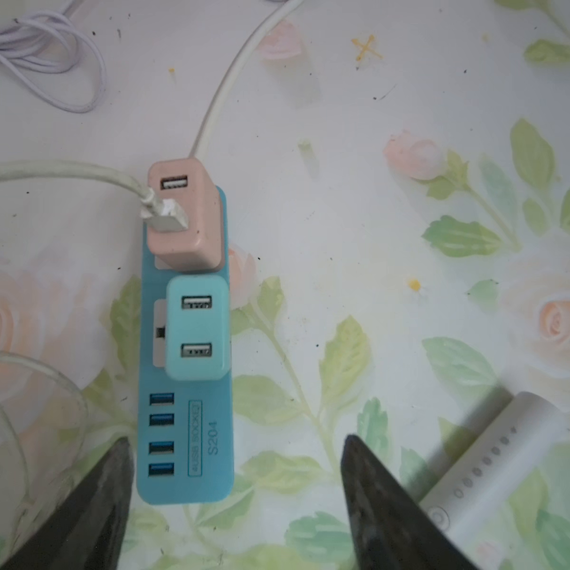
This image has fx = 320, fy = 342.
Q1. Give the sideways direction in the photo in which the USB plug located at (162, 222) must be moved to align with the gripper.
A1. Right.

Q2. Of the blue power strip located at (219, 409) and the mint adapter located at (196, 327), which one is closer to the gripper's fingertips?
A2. The mint adapter.

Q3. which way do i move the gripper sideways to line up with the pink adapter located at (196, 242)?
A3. Left.

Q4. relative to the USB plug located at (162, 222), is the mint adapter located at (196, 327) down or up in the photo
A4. Down.

